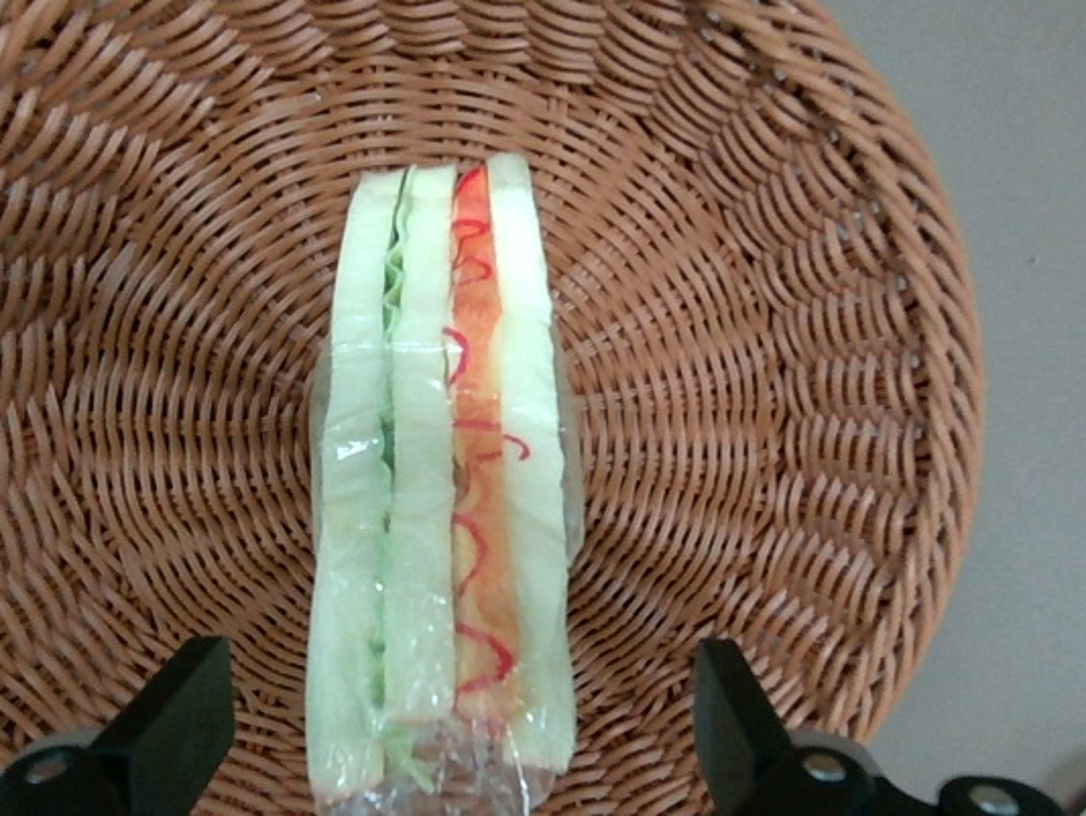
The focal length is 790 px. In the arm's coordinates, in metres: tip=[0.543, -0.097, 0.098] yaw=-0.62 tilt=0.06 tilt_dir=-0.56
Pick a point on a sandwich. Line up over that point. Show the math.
Sandwich: pixel (442, 511)
Going straight down, the gripper lands at: (470, 651)
Error right in the picture ~ -0.004 m
Error up in the picture ~ 0.034 m
Picture right, in the arm's axes = (cos(yaw), sin(yaw)) = (cos(-0.62), sin(-0.62)) = (0.814, -0.581)
Picture up, in the arm's axes = (-sin(yaw), cos(yaw)) = (0.581, 0.814)
Move = error right * picture right + error up * picture up = -0.004 * (0.814, -0.581) + 0.034 * (0.581, 0.814) = (0.016, 0.030) m
New position = tip + move = (0.543, -0.097) + (0.016, 0.030) = (0.559, -0.067) m
Length of the move = sqrt(0.016**2 + 0.030**2) = 0.034 m
Lined up before the move (within 0.02 m)? 0.034 >= 0.02, so no
